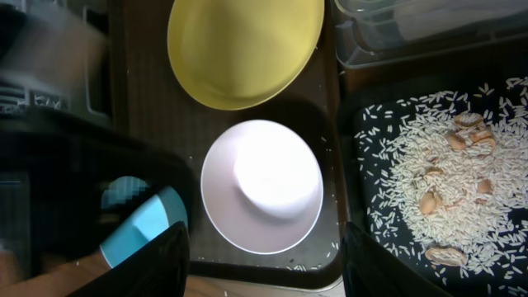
Determine how far the end effector tips are from the round yellow plate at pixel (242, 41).
25 centimeters
Distance, please: fingertips to the black tray at pixel (492, 73).
23 centimeters
is the gripper right of the brown tray at pixel (158, 115)
Yep
